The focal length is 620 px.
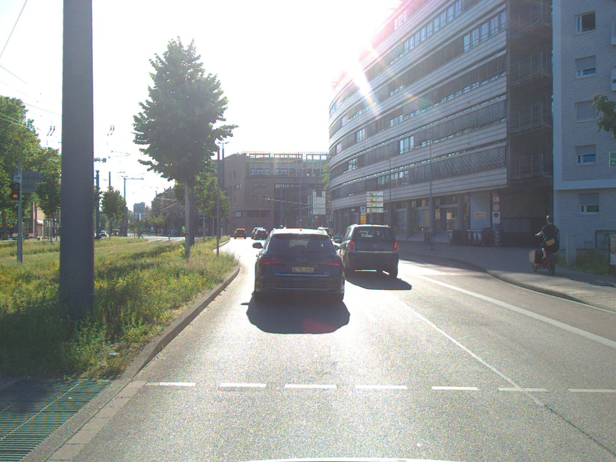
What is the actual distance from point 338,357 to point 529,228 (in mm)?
49101

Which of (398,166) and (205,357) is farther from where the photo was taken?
(398,166)

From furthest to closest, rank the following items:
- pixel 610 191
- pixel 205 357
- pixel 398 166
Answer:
pixel 398 166 → pixel 610 191 → pixel 205 357

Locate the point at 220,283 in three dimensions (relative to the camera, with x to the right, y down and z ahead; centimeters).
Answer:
(-216, 125, 1552)

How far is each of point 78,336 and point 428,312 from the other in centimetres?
668

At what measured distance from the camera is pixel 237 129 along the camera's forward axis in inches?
753

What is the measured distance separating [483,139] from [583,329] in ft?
135

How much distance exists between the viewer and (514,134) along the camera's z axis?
4623 centimetres

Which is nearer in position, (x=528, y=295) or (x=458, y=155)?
(x=528, y=295)

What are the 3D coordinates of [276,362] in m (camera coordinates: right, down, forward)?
(-0.37, 1.47, 7.32)

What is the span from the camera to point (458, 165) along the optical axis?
53385 mm

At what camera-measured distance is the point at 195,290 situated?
1244 cm

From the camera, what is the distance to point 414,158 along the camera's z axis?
206 ft

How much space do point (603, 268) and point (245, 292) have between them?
13.0 meters

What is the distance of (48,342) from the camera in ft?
23.0

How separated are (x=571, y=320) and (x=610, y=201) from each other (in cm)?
3179

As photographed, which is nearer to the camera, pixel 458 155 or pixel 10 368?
pixel 10 368

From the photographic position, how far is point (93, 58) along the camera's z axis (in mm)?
8771

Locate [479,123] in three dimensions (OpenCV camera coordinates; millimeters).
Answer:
(13866, -8262, 49858)

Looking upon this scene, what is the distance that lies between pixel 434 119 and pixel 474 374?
175ft

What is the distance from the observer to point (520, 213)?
174 feet

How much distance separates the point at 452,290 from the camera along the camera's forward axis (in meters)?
16.2

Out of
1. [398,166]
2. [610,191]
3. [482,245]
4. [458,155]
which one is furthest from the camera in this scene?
[398,166]
